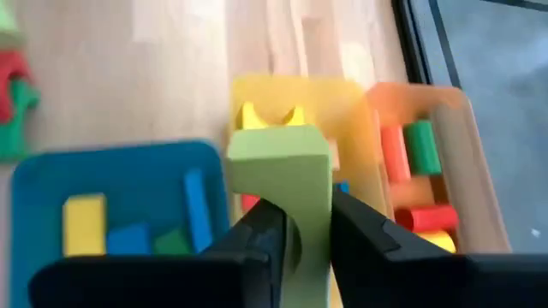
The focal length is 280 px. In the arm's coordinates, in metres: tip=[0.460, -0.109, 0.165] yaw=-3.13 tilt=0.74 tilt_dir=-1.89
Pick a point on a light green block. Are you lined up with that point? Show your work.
Light green block: at (278, 167)
Where the gripper would land, going straight down: (234, 229)
Gap right in the picture ≈ -0.018 m (measured parallel to the ground, though from here the point appears right of the landing spot)
Gap up in the picture ≈ 0.004 m
Picture right, in the arm's axes = (cos(yaw), sin(yaw)) = (cos(-3.13), sin(-3.13)) = (-1.000, -0.012)
Picture up, in the arm's axes = (-sin(yaw), cos(yaw)) = (0.012, -1.000)
Move = gap right × picture right + gap up × picture up = -0.018 × (-1.000, -0.012) + 0.004 × (0.012, -1.000) = (0.018, -0.004) m
New position = tip + move = (0.460, -0.109) + (0.018, -0.004) = (0.478, -0.113) m
Distance to move = √(0.018² + (-0.004)²) = 0.018 m
Lined up (within 0.02 m)? 0.018 < 0.02, so yes
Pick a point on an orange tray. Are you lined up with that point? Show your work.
Orange tray: at (441, 112)
Where the gripper would land, going straight down: (234, 229)
Gap right in the picture ≈ 0.227 m
Gap up in the picture ≈ 0.133 m
Picture right, in the arm's axes = (cos(yaw), sin(yaw)) = (cos(-3.13), sin(-3.13)) = (-1.000, -0.012)
Picture up, in the arm's axes = (-sin(yaw), cos(yaw)) = (0.012, -1.000)
Move = gap right × picture right + gap up × picture up = 0.227 × (-1.000, -0.012) + 0.133 × (0.012, -1.000) = (-0.225, -0.136) m
New position = tip + move = (0.460, -0.109) + (-0.225, -0.136) = (0.235, -0.245) m
Distance to move = √((-0.225)² + (-0.136)²) = 0.263 m
Lined up (within 0.02 m)? 0.263 ≥ 0.02, so no
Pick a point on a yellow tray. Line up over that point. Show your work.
Yellow tray: at (295, 95)
Where the gripper would land, going straight down: (234, 229)
Gap right in the picture ≈ 0.045 m
Gap up in the picture ≈ 0.123 m
Picture right, in the arm's axes = (cos(yaw), sin(yaw)) = (cos(-3.13), sin(-3.13)) = (-1.000, -0.012)
Picture up, in the arm's axes = (-sin(yaw), cos(yaw)) = (0.012, -1.000)
Move = gap right × picture right + gap up × picture up = 0.045 × (-1.000, -0.012) + 0.123 × (0.012, -1.000) = (-0.044, -0.124) m
New position = tip + move = (0.460, -0.109) + (-0.044, -0.124) = (0.416, -0.233) m
Distance to move = √((-0.044)² + (-0.124)²) = 0.132 m
Lined up already (within 0.02 m)? 0.132 ≥ 0.02, so no
